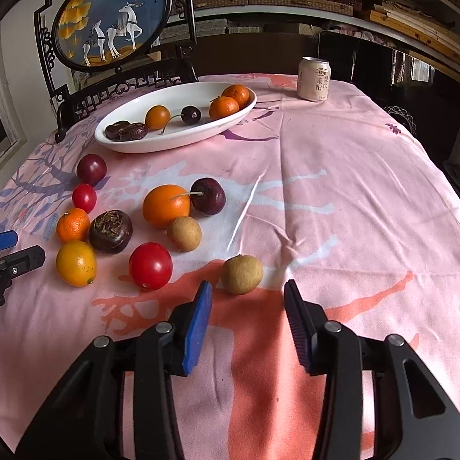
The round dark purple plum at (209, 202) less wide than 1.4 centimetres? (yes/no) -> No
In this image, which is closer: the plate at (199, 93) or the yellow fruit at (75, 262)? -> The yellow fruit
Next, the distance between the plate at (199, 93) and the yellow fruit at (75, 262). -> 37.3 centimetres
Need depth of the round dark purple plum at (209, 202) from the camera. -> 16.4 centimetres
